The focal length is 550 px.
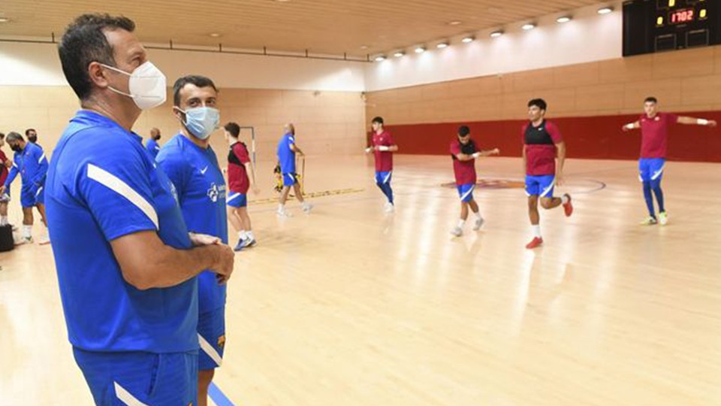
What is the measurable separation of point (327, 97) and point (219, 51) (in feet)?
21.9

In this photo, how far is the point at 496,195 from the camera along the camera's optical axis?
42.3 ft

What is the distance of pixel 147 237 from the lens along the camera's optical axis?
4.91 feet

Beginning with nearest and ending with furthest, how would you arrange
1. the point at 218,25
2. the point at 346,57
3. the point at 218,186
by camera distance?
1. the point at 218,186
2. the point at 218,25
3. the point at 346,57

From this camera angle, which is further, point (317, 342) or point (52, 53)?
point (52, 53)

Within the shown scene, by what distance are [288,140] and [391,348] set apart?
7423 millimetres

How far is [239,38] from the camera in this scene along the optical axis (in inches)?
992

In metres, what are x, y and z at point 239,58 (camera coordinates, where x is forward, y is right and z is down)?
(28.03, -6.11, -7.33)

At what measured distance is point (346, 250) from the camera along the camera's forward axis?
7.86 m

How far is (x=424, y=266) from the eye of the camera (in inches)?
266

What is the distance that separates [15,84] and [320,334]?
75.9ft

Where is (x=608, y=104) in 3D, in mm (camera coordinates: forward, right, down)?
(20906, 9385, -3706)

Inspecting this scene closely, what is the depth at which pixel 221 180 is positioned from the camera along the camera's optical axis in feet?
9.82

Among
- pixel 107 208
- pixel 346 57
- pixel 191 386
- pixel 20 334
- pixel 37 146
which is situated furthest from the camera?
pixel 346 57

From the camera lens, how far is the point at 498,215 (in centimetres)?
1018

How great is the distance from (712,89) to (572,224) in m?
12.6

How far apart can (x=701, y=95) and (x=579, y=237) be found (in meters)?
13.5

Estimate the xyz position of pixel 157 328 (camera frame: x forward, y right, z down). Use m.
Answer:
(1.61, -0.59, 0.37)

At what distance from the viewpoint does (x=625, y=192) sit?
1246 cm

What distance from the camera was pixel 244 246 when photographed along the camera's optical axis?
8.33 m

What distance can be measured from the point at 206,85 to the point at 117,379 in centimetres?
200

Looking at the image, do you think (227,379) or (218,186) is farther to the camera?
(227,379)

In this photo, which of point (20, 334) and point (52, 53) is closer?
point (20, 334)
